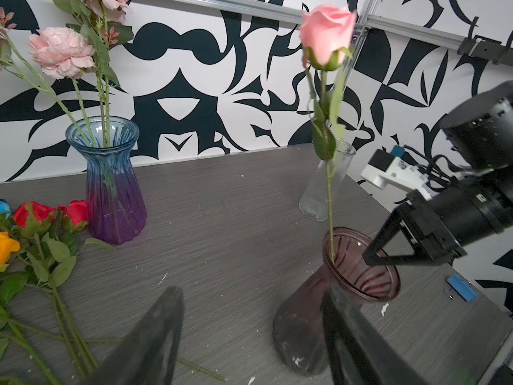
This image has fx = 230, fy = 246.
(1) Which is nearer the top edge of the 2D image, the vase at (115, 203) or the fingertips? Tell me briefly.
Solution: The vase at (115, 203) is closer to the top edge than the fingertips.
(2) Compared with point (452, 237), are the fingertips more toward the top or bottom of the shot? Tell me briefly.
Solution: The fingertips are closer to the bottom edge than point (452, 237).
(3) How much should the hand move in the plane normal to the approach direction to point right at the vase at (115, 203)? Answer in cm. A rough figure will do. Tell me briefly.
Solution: Shift 24 cm left and 16 cm down.
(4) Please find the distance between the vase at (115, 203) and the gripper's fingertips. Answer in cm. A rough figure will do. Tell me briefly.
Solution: The fingertips are 41 cm from the vase at (115, 203).
